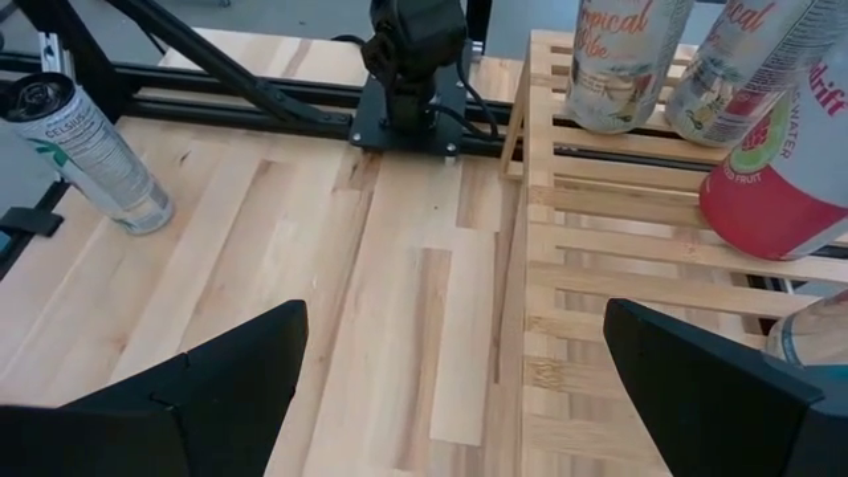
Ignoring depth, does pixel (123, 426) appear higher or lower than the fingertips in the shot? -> In the shot, pixel (123, 426) appears lower than the fingertips.
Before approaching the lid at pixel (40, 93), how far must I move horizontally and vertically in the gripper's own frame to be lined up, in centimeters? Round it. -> To center the lid at pixel (40, 93) on the tool axis, the gripper moves 30 centimeters to the left and 5 centimeters up.
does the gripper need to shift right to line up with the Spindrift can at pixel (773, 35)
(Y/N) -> Y.
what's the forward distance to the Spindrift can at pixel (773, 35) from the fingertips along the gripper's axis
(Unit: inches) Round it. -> 6 inches.
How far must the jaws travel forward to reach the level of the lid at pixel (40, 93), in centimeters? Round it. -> 25 centimeters or so.
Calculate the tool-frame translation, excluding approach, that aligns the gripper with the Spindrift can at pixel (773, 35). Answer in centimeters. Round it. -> It's 17 centimeters to the right and 8 centimeters up in the gripper's frame.
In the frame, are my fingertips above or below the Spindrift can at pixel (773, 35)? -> In the frame, the fingertips are below the Spindrift can at pixel (773, 35).
